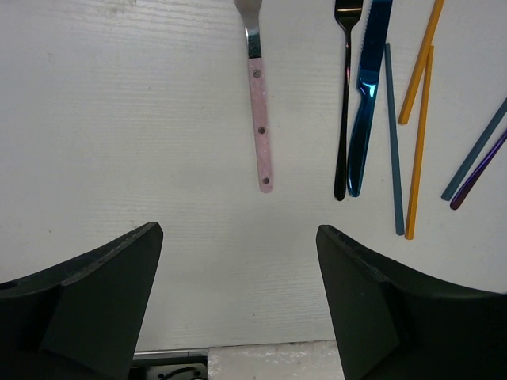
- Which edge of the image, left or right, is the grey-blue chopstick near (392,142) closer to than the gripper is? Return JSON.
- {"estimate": "right"}
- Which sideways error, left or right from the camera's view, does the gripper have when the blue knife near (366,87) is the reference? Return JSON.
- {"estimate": "left"}
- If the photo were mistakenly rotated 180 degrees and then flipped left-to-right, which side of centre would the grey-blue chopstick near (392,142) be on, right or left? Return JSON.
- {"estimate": "right"}
